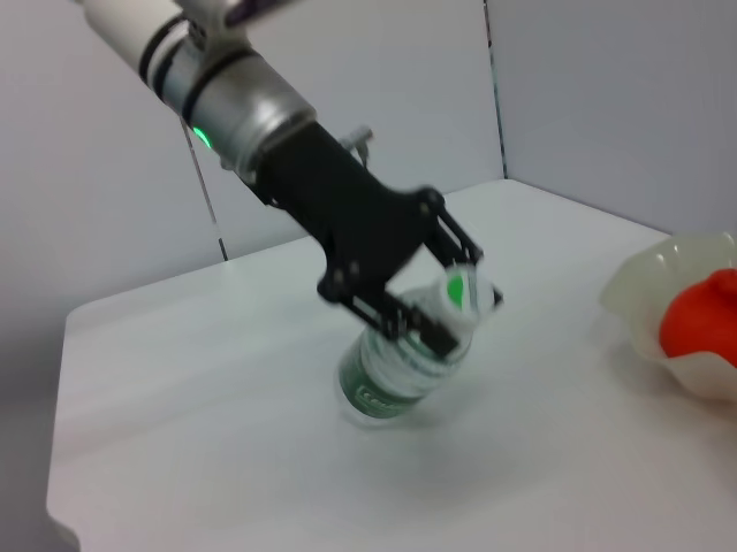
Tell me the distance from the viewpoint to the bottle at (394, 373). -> approx. 413 millimeters
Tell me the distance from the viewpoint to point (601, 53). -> approx. 718 millimeters
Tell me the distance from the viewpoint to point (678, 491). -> approx. 392 millimeters
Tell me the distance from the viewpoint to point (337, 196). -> approx. 365 millimeters
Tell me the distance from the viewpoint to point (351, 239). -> approx. 358 millimeters
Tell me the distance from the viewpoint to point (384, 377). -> approx. 421 millimeters
